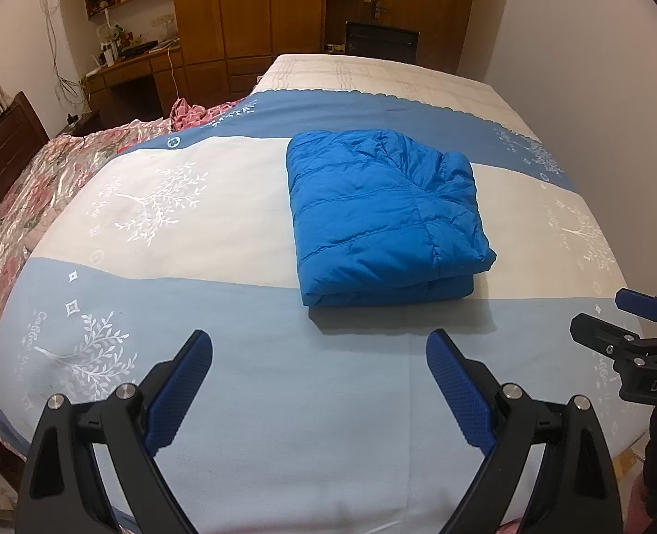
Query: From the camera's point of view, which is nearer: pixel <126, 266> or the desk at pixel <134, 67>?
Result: pixel <126, 266>
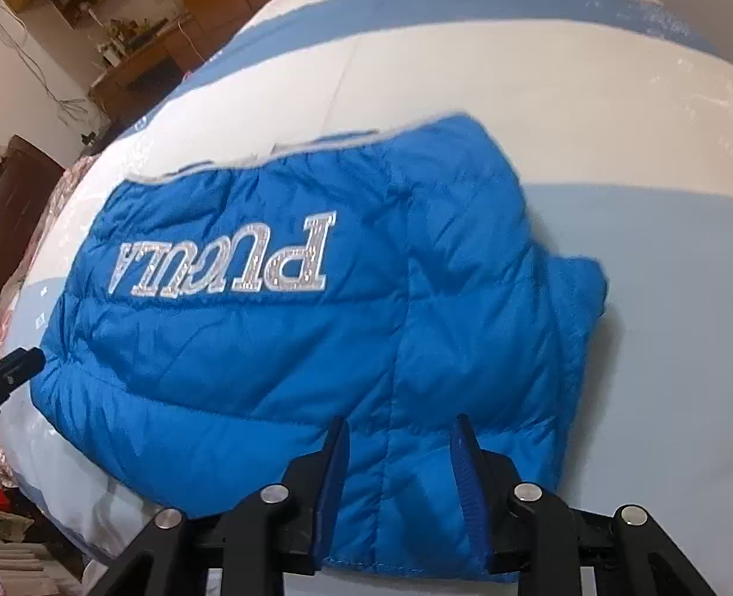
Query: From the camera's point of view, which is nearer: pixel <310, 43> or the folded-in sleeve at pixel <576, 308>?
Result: folded-in sleeve at pixel <576, 308>
